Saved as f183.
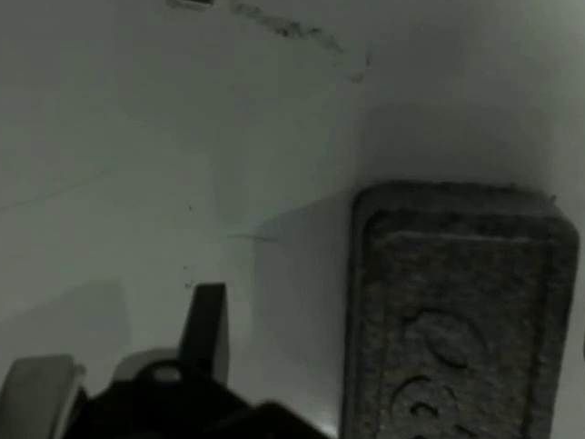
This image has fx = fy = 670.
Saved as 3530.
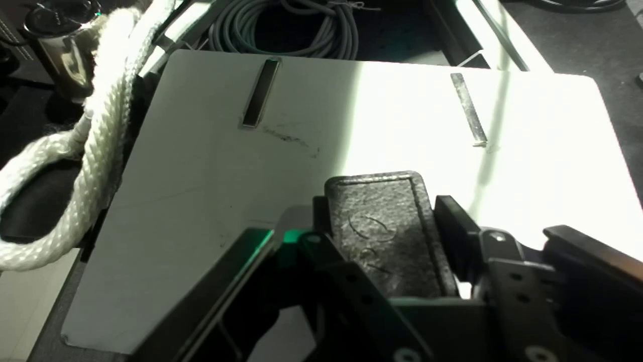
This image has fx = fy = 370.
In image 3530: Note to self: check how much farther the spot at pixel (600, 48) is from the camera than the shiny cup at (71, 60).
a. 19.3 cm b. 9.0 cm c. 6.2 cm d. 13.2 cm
b
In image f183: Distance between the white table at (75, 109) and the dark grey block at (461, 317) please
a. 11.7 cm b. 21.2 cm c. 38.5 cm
a
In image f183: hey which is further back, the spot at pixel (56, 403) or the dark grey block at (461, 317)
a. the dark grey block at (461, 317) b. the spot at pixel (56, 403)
a
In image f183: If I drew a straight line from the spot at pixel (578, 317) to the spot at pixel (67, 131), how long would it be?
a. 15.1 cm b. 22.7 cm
a
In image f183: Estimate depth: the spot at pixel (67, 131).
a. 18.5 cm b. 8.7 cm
a
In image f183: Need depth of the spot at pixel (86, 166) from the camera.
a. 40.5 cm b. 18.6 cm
b
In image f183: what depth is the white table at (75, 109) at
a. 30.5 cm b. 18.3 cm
b
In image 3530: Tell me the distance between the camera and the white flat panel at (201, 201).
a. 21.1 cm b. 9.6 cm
a
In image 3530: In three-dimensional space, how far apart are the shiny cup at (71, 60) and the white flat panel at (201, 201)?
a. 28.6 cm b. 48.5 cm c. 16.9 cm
c
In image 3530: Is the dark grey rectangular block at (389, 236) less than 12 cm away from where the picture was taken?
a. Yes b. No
b
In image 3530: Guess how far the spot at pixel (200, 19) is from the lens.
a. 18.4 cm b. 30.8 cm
b
